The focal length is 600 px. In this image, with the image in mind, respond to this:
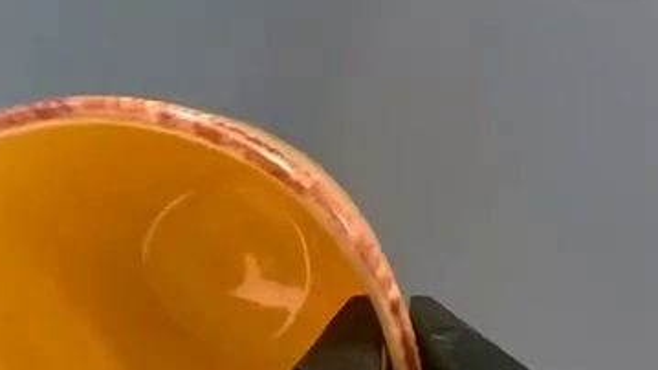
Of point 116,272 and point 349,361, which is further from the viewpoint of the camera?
point 116,272

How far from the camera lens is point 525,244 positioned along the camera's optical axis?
17.9 cm

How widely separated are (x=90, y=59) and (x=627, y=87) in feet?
0.555

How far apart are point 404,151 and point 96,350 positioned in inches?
4.08

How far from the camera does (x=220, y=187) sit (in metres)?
0.140

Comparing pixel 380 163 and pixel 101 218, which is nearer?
pixel 101 218

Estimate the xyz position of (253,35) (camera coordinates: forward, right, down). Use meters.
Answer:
(0.193, -0.023, -0.047)

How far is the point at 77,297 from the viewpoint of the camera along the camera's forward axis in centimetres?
12.8

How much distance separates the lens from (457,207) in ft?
0.599

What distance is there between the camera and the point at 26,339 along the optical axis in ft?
0.386

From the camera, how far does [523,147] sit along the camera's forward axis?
0.178 metres

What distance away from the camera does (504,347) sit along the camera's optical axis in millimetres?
181

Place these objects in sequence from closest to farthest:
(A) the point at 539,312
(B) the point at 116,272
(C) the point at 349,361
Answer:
(C) the point at 349,361 → (B) the point at 116,272 → (A) the point at 539,312

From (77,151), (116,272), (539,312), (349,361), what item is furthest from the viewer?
(539,312)

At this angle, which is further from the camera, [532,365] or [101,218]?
[532,365]

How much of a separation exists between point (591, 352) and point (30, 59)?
20.7 centimetres

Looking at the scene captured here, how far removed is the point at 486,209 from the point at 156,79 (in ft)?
0.374

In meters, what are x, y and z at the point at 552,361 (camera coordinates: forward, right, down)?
(0.179, 0.069, 0.054)

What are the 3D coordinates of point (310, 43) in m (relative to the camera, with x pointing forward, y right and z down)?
(0.190, -0.006, -0.044)

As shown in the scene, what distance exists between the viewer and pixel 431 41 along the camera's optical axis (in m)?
0.182

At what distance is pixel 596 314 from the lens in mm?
175

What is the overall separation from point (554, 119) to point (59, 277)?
0.138 meters

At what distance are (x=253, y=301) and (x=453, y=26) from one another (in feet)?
0.329
